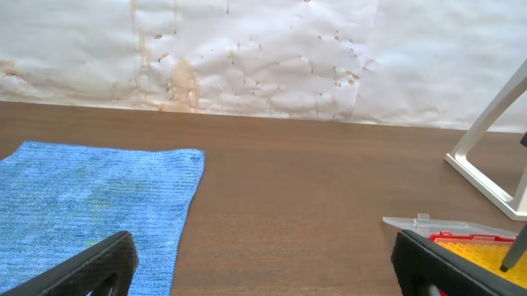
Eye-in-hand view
Along the camera's viewing axis, the tip box at (x=473, y=241) is 27 centimeters out.
Laterally, the tip box at (x=473, y=241) lies away from the gripper tips by 21 centimeters to the right.
Right now, the cloth at (x=90, y=205) is 32 centimeters from the gripper tips.
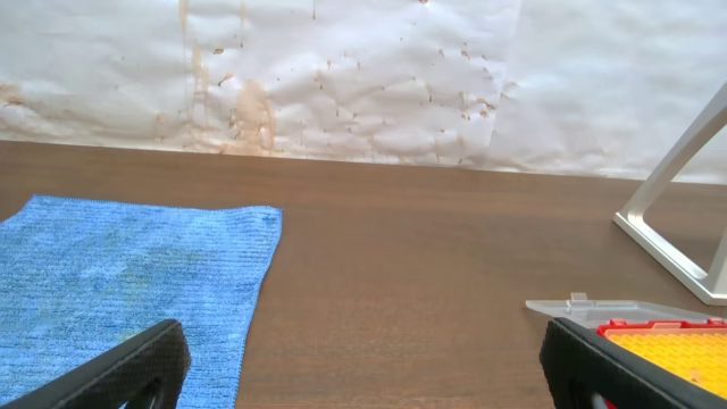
Along the camera's viewing axis, the orange tip box at (x=670, y=340) is 26 centimeters out.
Laterally, the orange tip box at (x=670, y=340) lies away from the gripper tips by 22 centimeters to the right.
